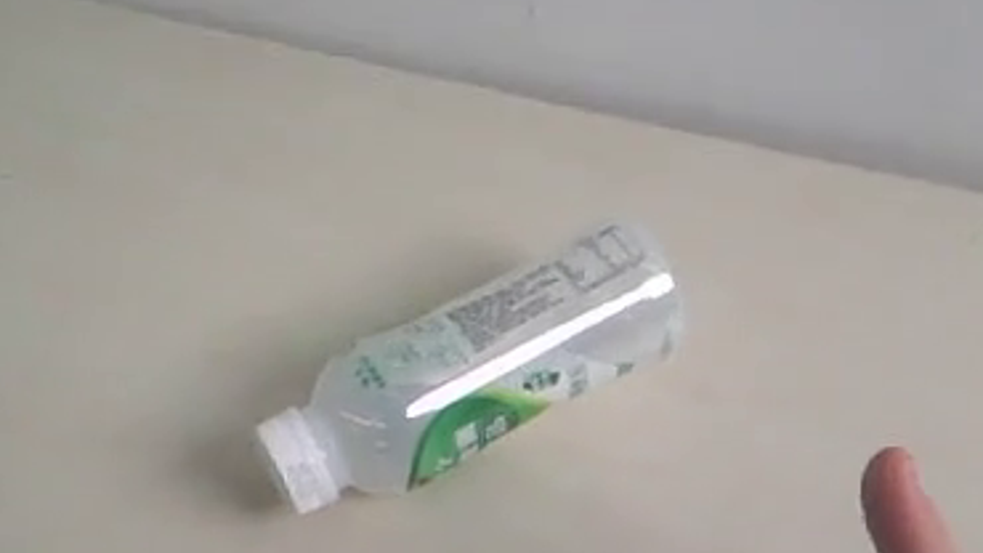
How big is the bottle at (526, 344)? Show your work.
Actual size ≈ 17.1 cm
Endpoints: (272, 472), (667, 274)
Size in pixels = √((667 - 272)² + (472 - 274)²) = 442 px
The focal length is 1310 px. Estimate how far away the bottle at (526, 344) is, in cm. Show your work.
Depth = focal length · actual size / size in pixels = 1310 · 17.1 / 442 = 50.7 cm
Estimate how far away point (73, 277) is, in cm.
64.6
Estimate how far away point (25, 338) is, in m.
0.625
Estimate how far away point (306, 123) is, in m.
0.693
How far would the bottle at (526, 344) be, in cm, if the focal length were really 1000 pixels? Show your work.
Depth = focal length · actual size / size in pixels = 1000 · 17.1 / 442 = 38.7 cm
